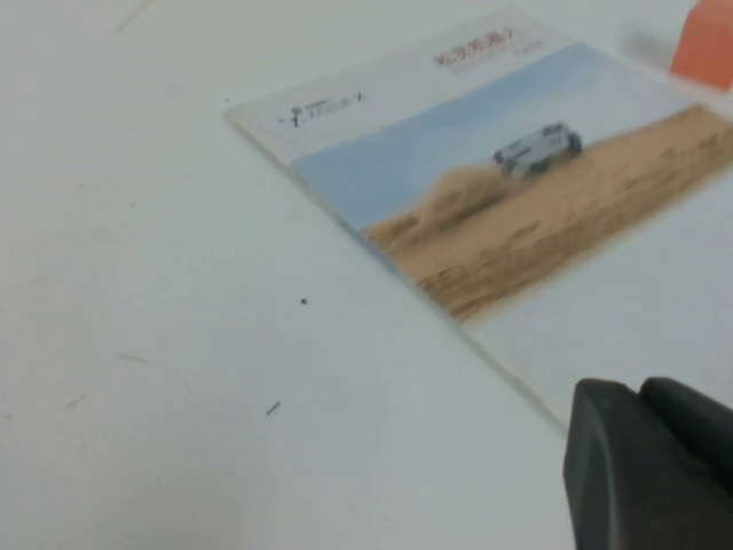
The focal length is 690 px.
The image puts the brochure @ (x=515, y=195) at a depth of thirty-two centimetres.
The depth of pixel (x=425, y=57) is forty-one centimetres.
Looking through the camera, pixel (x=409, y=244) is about thirty centimetres away.
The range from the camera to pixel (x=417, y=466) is twenty-three centimetres.
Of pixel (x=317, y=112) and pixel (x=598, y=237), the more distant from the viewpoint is pixel (x=317, y=112).
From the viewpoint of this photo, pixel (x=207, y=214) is thirty-one centimetres away.
